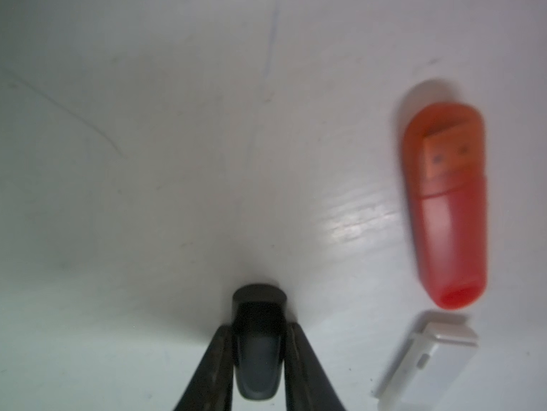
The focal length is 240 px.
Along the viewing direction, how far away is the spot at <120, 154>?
About 0.062 metres.
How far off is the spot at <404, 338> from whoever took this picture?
About 0.100 metres.
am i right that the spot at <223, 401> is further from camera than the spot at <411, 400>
No.
